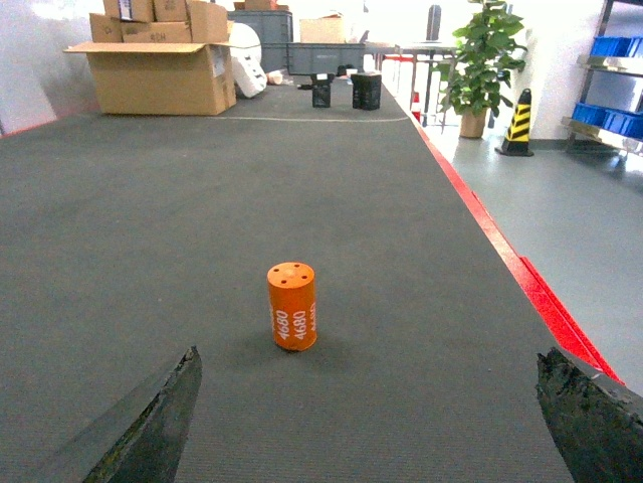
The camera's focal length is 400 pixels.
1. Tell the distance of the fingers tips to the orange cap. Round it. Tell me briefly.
approx 27 cm
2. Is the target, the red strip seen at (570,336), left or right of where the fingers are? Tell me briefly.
Right, no doubt.
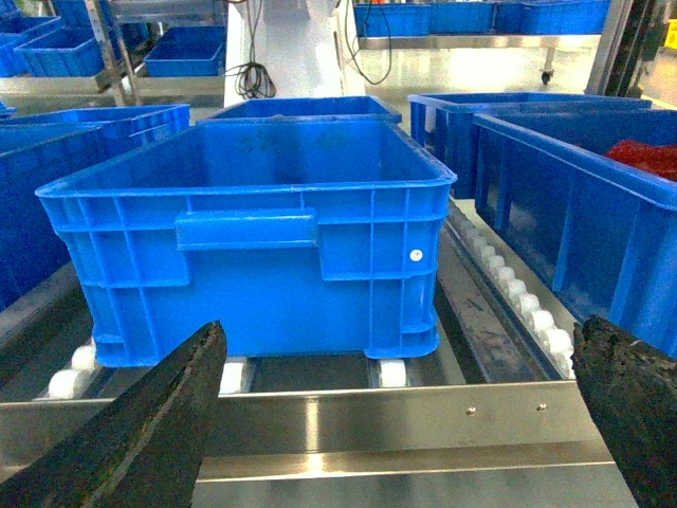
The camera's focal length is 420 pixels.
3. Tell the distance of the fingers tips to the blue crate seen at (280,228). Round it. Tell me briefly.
approx 22 cm
